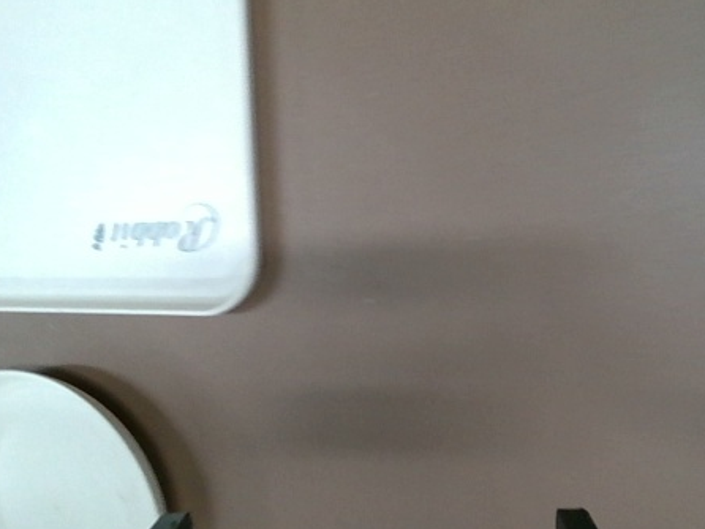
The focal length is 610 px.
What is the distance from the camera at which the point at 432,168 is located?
11.92 inches

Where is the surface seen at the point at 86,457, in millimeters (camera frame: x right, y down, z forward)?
(-165, 120, 391)

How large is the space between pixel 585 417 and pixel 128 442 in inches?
10.00

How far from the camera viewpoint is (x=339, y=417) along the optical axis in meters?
0.332

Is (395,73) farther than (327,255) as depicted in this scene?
No

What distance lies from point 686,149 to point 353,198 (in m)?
0.160

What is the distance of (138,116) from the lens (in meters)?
0.360

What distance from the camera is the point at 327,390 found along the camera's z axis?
0.333m

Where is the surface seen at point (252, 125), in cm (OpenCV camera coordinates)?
(-5.2, -7.3, 33.6)

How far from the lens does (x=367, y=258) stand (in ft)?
1.046

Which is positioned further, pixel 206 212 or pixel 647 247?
pixel 206 212

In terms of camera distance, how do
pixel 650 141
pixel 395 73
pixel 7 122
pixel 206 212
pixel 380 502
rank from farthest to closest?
pixel 7 122, pixel 206 212, pixel 380 502, pixel 395 73, pixel 650 141

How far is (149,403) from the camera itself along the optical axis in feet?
1.240

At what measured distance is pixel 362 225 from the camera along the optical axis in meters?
0.319

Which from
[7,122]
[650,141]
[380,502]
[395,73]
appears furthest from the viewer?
[7,122]

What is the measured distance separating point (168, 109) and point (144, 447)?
0.201m

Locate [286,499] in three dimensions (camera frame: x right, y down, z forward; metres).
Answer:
(-0.037, 0.135, 0.348)

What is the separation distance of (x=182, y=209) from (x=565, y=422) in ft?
0.773

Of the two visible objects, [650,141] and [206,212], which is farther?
[206,212]

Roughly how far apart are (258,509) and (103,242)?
0.595 ft

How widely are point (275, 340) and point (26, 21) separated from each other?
0.238 metres

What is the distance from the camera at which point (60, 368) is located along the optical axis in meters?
0.401

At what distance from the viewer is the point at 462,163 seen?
297 mm
